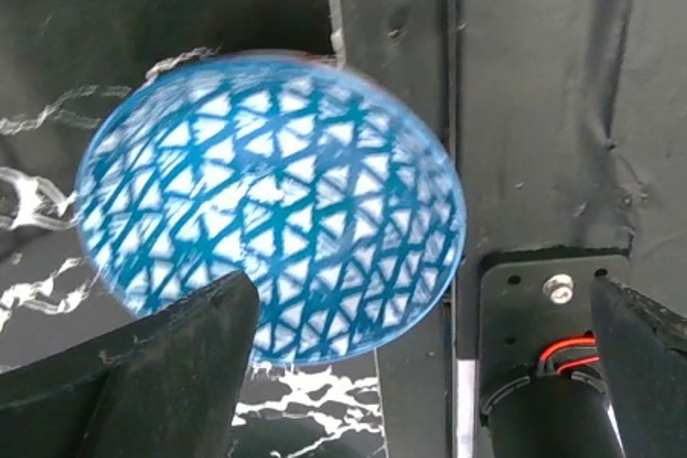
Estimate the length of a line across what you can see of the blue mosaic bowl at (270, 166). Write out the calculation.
True size ~ 11.5 cm
Edge pixels: (95, 138), (455, 271)
Size in pixels = sqrt((455 - 95)**2 + (271 - 138)**2) = 384 px
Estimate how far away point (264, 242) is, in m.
0.231
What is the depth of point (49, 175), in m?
0.230
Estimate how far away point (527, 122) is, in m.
0.232
